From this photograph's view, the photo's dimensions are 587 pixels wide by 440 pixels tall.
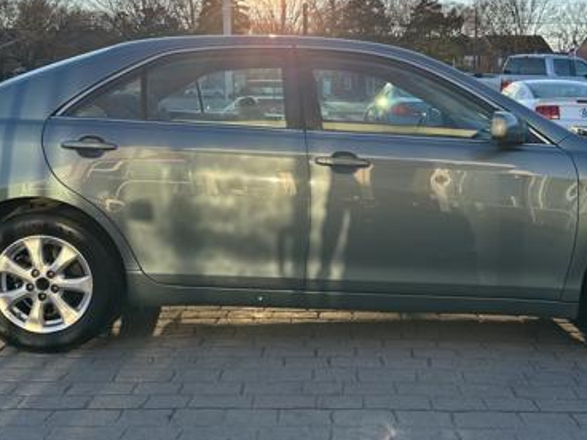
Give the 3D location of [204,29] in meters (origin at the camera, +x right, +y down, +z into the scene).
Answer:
(-6.68, -14.45, 53.03)

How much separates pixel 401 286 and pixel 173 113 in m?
1.57

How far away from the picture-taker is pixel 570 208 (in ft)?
12.1

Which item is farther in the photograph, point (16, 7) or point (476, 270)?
point (16, 7)

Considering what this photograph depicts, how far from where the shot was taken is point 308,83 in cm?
384

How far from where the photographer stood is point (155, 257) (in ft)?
12.7

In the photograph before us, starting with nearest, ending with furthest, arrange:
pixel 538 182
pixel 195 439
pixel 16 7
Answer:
pixel 195 439, pixel 538 182, pixel 16 7

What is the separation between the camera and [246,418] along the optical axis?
127 inches

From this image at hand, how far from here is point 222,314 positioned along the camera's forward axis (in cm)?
461

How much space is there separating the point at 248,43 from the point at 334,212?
3.60 feet

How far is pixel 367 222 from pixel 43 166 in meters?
1.76

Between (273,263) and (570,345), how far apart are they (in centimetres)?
183

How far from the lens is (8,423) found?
3230 mm

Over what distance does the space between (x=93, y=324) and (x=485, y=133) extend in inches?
94.1

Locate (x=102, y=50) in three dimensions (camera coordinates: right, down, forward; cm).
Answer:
(-109, -98, 406)

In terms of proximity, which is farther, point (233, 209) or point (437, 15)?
point (437, 15)

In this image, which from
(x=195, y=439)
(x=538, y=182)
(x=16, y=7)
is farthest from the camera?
(x=16, y=7)

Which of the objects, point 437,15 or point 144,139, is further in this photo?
point 437,15

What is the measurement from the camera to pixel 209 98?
3913mm

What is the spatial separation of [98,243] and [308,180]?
47.5 inches

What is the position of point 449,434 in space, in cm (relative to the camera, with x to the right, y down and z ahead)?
(68, 94, 308)

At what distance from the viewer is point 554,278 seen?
148 inches

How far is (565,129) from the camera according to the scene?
3.84 metres
